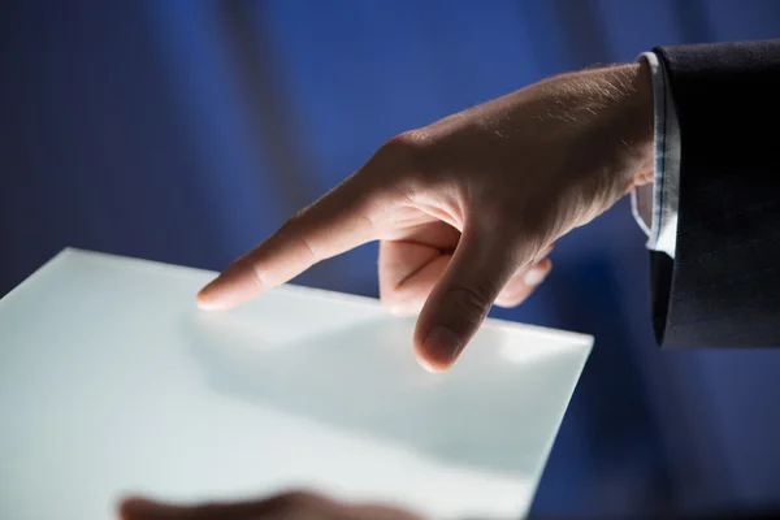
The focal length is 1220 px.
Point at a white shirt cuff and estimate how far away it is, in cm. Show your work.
Pixel: (664, 169)
Edge pixels: (657, 57), (659, 250)
Size in the image = sqrt((659 - 657)**2 + (250 - 57)**2) = 193 px
Actual size ~ 7.4 cm
Distance from the camera = focal length * actual size / size in the image = 1220 * 7.4 / 193 = 46.8 cm
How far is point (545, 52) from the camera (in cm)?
61.6
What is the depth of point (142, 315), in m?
0.469
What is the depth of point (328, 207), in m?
0.479
